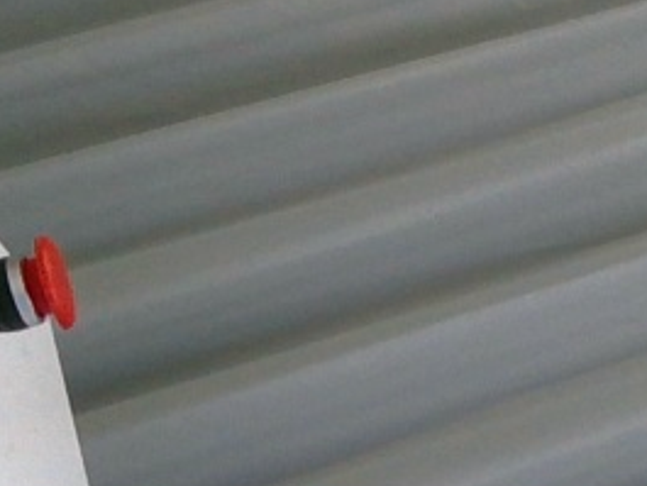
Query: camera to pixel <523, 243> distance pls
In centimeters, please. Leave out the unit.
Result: 93.6
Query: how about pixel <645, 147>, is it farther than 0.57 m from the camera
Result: yes
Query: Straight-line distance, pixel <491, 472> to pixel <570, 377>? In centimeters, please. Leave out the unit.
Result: 12.1
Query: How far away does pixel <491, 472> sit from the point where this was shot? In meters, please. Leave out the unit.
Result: 0.876
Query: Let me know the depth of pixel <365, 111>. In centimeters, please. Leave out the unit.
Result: 95.4
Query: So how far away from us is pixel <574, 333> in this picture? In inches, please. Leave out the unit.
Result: 36.1
